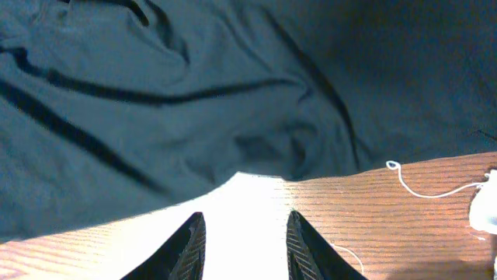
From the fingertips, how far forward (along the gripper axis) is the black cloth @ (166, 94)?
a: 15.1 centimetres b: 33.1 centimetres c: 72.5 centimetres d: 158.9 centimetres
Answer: a: 15.1 centimetres
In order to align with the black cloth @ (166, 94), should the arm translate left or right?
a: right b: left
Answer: b: left
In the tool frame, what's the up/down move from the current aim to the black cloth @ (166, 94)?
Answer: Up 1.3 centimetres.
